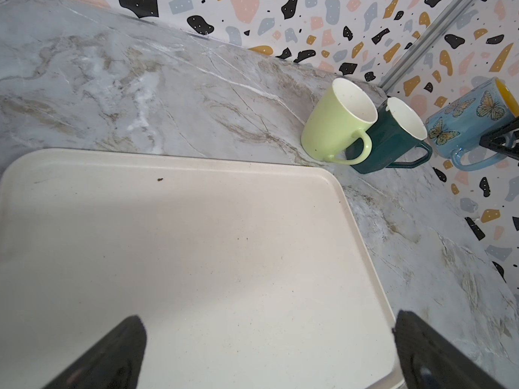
What's the actual width across the mug at (340, 121)?
A: 9.0 centimeters
B: 4.9 centimeters
-> A: 9.0 centimeters
Estimate the camera's range to the beige tray at (225, 249).
A: 26.9 centimeters
B: 53.0 centimeters
C: 37.7 centimeters
-> A: 26.9 centimeters
what is distance of the mug at (340, 121) to the camera
A: 34.9 centimeters
B: 22.3 centimeters
-> A: 34.9 centimeters
